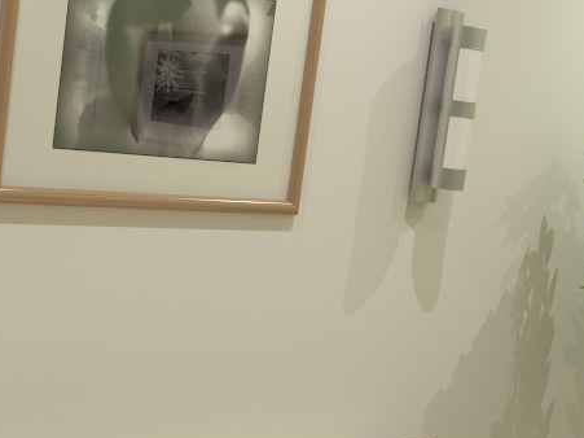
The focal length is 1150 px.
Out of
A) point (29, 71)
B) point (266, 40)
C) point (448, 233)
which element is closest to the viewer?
point (29, 71)

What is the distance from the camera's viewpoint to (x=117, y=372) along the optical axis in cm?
285

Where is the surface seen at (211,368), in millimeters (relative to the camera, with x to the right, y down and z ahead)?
(-217, 403, 3085)

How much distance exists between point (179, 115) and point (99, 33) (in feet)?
1.06

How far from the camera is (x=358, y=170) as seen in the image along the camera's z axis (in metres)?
3.37

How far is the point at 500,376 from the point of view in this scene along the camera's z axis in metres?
4.06

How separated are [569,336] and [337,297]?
4.25 ft

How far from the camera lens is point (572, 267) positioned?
4278 mm

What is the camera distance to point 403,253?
11.8 ft

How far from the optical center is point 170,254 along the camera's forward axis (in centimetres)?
292

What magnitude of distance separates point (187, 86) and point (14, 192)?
0.56 metres

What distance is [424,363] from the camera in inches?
147

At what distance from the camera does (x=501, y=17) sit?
3743 millimetres

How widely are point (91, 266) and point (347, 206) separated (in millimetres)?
908

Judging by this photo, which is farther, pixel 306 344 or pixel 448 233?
pixel 448 233

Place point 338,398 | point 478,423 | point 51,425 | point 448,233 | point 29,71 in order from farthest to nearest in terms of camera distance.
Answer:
point 478,423, point 448,233, point 338,398, point 51,425, point 29,71

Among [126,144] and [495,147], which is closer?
[126,144]

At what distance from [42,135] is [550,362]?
2367 mm

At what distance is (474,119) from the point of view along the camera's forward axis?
3728mm

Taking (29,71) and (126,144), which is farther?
(126,144)

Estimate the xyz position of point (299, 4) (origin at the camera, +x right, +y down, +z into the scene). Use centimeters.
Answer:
(2, -57, 310)

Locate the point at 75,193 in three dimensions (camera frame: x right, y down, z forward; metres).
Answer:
(-0.51, -0.06, 2.66)

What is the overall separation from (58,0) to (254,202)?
800mm
